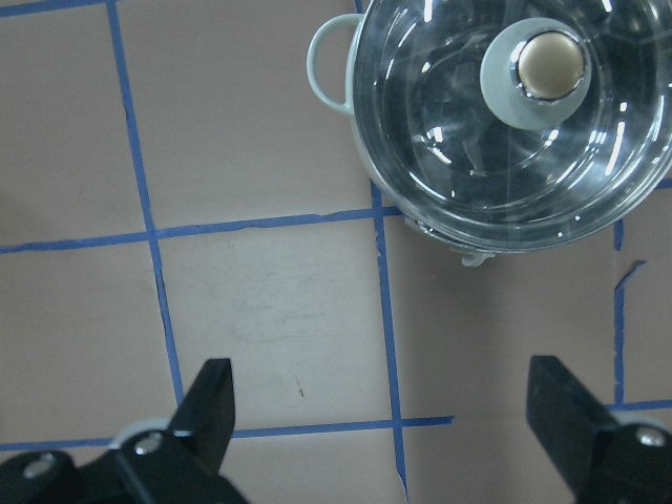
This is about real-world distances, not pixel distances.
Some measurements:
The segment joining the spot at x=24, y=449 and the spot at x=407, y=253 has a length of 498 mm.
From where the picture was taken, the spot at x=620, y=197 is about 360 mm away.
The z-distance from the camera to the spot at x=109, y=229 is 517 mm.
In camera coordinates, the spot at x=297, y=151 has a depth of 494 mm.
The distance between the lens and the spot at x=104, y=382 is 548 mm.
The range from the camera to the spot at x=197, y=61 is 483 mm.
